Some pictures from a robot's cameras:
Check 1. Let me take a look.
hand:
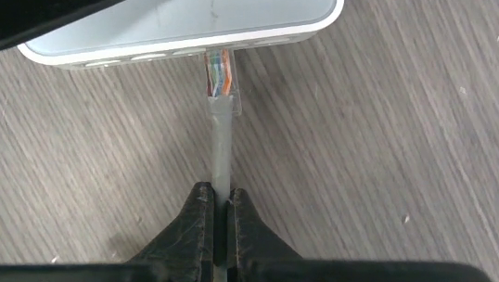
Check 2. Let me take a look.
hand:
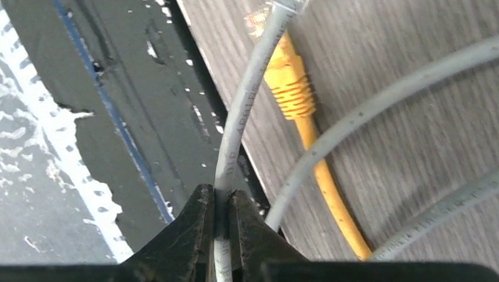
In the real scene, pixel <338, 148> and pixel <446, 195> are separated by 43 millimetres, point to point.
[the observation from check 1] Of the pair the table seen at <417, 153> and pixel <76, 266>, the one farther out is the table seen at <417, 153>.
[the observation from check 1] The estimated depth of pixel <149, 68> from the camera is 145 millimetres.
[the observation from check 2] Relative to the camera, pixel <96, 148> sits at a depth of 228 millimetres.
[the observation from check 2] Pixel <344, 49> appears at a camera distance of 146 millimetres.
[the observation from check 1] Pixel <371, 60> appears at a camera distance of 153 millimetres.
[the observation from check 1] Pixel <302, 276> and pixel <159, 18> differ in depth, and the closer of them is pixel <302, 276>.
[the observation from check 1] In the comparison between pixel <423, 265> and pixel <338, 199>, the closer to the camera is pixel <423, 265>.
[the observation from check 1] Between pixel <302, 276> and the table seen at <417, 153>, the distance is 139 millimetres.
